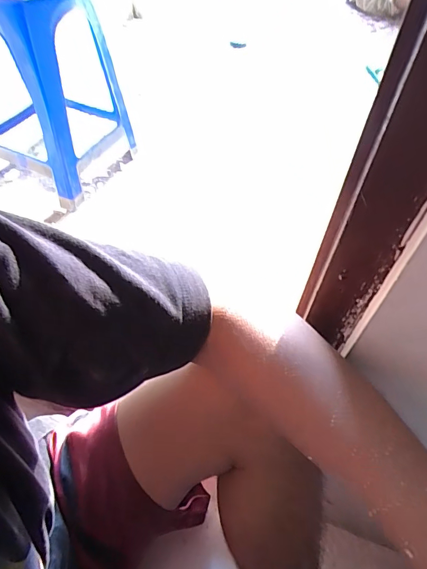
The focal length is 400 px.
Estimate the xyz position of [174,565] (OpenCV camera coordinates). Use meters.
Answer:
(-0.057, 0.409, 0.558)

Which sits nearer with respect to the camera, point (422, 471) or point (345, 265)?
point (422, 471)

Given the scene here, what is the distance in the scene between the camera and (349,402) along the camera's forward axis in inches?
9.53

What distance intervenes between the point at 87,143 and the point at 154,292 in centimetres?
139.4

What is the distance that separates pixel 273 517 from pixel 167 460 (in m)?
0.110

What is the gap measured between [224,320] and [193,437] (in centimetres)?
14.7

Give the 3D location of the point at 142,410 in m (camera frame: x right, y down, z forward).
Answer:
(-0.067, 0.119, 0.369)

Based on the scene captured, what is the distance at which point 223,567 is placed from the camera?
1.844 ft

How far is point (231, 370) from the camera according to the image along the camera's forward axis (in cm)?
26.7

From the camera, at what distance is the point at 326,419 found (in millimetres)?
235

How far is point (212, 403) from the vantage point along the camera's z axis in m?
0.317

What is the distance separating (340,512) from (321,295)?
16.47 inches

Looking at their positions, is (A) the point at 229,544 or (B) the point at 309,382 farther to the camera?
(A) the point at 229,544

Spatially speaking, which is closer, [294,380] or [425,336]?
[294,380]

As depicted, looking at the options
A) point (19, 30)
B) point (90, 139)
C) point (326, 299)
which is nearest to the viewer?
point (326, 299)

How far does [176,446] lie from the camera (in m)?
0.362

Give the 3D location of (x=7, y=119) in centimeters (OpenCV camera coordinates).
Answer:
(-57.9, -46.0, 114.3)

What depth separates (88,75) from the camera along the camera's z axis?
1216 mm

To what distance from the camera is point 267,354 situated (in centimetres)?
25.0

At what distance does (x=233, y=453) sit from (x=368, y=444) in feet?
0.482

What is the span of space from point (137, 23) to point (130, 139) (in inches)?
54.33

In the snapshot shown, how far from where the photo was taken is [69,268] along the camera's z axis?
0.737 ft

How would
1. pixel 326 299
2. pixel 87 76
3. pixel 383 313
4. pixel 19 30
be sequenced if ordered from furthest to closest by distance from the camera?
pixel 87 76 > pixel 19 30 > pixel 326 299 > pixel 383 313
